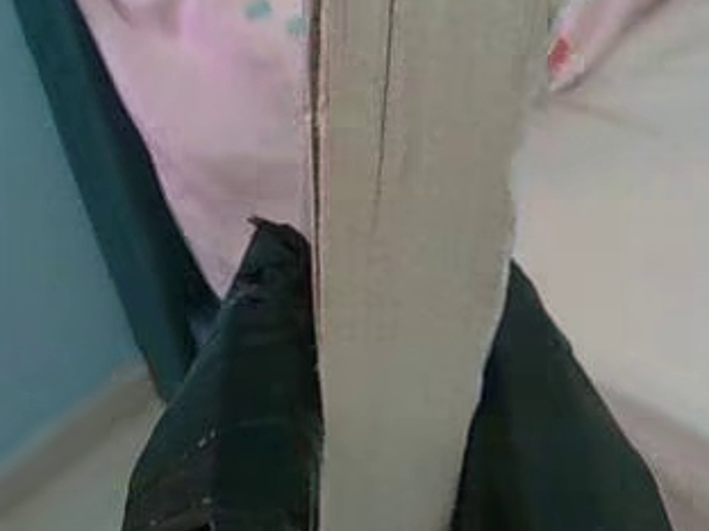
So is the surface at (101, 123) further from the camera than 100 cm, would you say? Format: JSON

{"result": false}

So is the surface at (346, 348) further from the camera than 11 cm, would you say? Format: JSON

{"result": false}

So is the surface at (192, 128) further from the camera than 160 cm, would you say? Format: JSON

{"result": false}

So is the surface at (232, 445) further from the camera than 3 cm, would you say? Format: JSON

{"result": true}

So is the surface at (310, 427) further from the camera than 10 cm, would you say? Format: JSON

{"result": false}

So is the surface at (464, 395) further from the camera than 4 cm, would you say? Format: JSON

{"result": true}

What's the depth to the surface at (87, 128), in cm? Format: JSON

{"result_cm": 85.9}

